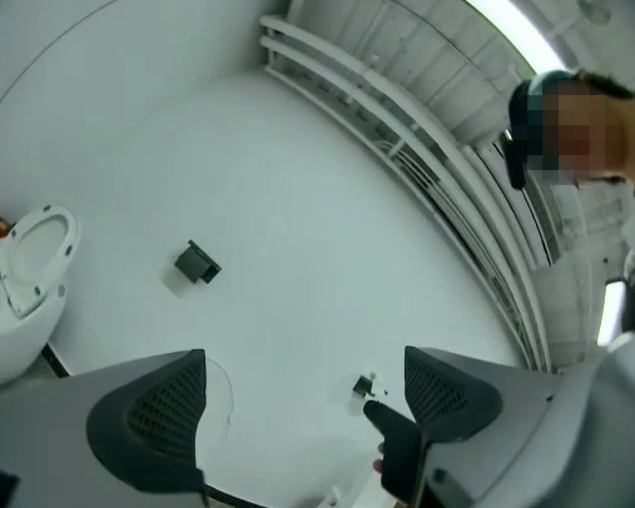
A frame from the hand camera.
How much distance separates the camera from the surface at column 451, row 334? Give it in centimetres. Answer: 131.6 centimeters
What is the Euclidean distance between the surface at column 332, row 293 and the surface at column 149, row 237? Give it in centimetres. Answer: 99.7 centimeters
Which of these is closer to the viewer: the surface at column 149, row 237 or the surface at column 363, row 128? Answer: the surface at column 149, row 237
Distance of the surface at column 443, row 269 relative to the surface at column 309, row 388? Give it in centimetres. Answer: 138.1 centimeters
